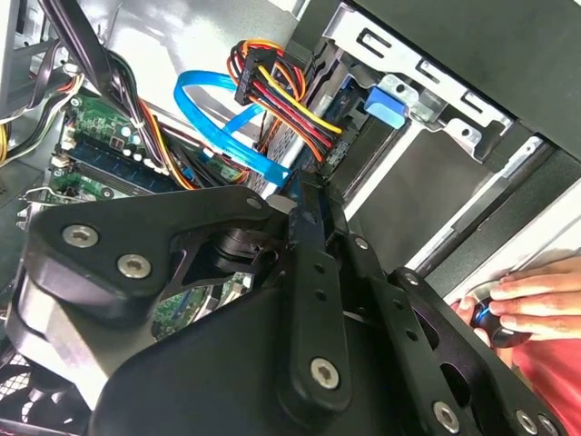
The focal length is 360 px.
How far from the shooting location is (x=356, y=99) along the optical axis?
151 millimetres

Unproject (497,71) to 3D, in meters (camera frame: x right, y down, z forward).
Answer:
(0.073, -0.051, 0.124)

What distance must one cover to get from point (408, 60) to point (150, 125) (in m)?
0.175

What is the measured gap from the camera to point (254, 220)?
105mm

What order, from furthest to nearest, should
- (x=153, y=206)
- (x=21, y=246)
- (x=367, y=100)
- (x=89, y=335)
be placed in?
1. (x=21, y=246)
2. (x=367, y=100)
3. (x=153, y=206)
4. (x=89, y=335)

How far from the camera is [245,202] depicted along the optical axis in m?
0.109

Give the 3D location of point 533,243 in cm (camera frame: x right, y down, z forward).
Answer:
(26.8, 3.0, 39.1)

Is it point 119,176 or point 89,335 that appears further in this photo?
point 119,176

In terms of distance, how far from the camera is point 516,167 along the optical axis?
0.494 feet

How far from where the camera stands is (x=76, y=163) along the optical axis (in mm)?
301

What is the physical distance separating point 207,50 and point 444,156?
0.194 metres

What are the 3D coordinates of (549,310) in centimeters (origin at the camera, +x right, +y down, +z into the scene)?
(26.4, 9.5, 36.1)

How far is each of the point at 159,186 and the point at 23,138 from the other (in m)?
0.124

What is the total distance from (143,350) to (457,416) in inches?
2.29

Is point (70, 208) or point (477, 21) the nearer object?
point (70, 208)

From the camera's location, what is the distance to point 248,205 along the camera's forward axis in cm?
10.8

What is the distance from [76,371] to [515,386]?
9.8 centimetres

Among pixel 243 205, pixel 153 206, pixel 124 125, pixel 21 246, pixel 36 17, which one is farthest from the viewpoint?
pixel 21 246

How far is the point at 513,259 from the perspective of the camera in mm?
403

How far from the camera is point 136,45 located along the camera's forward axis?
10.94 inches

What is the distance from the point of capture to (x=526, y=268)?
0.409 metres

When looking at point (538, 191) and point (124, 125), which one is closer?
point (538, 191)
